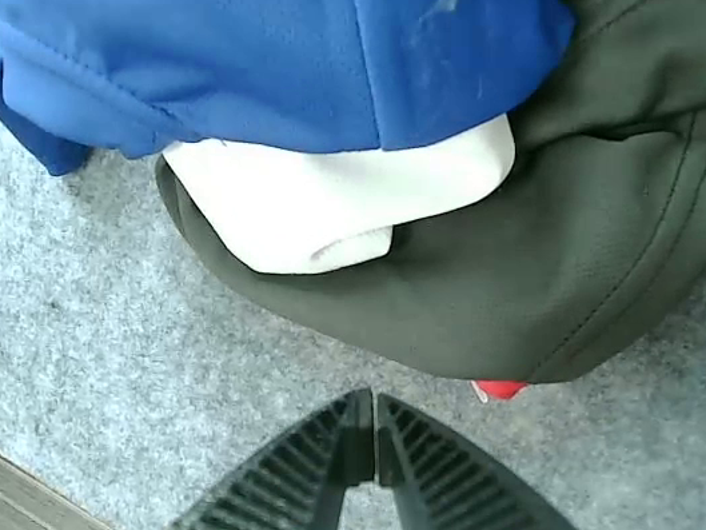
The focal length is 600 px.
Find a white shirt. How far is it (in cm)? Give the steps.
Pixel: (330, 198)
Opposite edges: (200, 211), (495, 187)
Size in the image = √((495 − 200)² + (211 − 187)²) = 296 px
True size ≈ 8.4 cm
Distance from the camera = focal length × true size / size in the image = 600 × 8.4 / 296 = 17.0 cm
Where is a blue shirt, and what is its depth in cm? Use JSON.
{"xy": [316, 48], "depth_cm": 12.2}
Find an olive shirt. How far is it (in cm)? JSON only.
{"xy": [569, 250], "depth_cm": 15.8}
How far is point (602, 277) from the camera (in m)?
0.155
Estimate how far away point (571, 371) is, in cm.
16.9
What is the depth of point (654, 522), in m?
0.186
